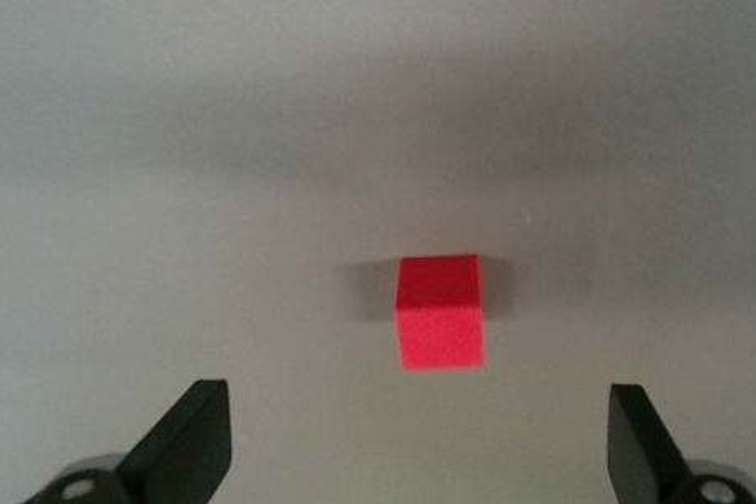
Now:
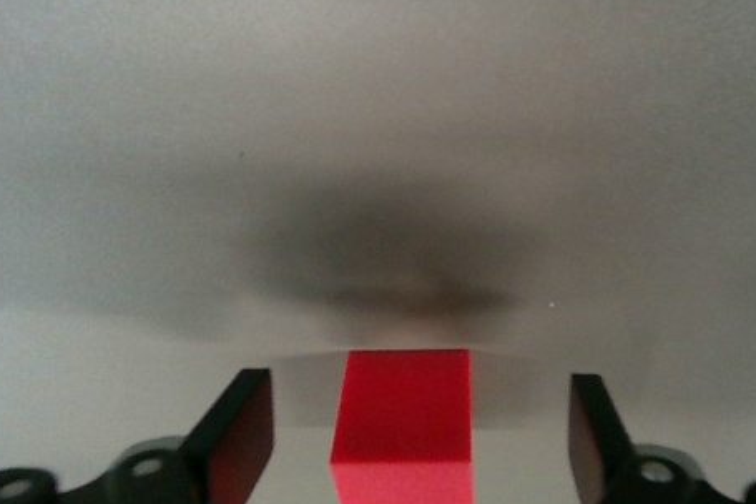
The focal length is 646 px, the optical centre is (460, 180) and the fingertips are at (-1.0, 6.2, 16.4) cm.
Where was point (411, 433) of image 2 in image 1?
[445, 292]
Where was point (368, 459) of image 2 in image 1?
[419, 306]
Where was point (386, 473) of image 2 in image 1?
[430, 317]
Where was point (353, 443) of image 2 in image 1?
[409, 296]
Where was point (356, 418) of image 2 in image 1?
[409, 285]
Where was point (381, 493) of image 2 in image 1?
[425, 331]
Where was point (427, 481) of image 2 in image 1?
[456, 323]
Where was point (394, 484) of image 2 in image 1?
[434, 324]
